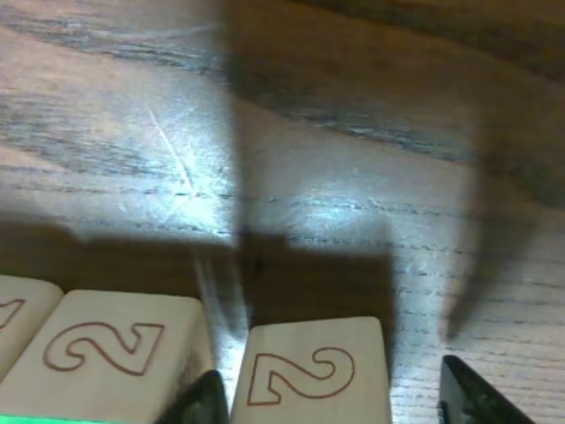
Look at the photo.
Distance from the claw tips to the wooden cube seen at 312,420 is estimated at 17 mm.
